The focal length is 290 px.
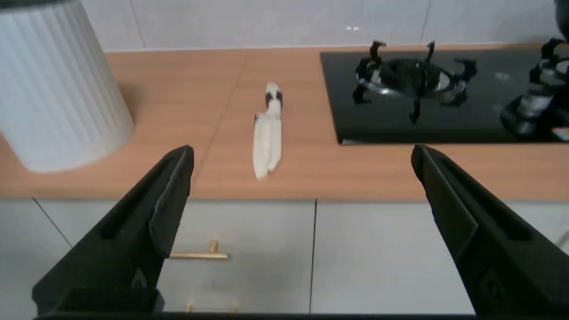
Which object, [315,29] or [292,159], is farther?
[315,29]

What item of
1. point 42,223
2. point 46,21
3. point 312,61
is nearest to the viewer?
point 46,21

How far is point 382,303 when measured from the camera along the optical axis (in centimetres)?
64.5

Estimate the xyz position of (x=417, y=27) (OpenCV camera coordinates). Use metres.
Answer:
(0.376, -0.371, 0.805)

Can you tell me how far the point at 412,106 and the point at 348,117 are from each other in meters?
0.12

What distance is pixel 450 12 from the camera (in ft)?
2.57

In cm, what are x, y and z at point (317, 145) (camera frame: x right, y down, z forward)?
(4.8, -1.9, 39.9)

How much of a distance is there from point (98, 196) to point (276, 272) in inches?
13.08

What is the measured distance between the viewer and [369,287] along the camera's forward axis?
59.5 centimetres

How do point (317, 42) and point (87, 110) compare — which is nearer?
point (87, 110)

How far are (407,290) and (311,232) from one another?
0.30 metres

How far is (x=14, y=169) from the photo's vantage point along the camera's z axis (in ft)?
1.26

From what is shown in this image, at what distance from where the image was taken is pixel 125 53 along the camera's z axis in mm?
712

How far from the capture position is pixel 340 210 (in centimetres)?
41.9

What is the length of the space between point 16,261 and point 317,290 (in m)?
0.56

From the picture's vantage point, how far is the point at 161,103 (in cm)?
50.4

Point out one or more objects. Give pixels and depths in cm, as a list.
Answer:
- knife (268,141): 39.2 cm
- holder (58,84): 34.1 cm

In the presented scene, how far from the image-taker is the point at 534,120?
438 mm
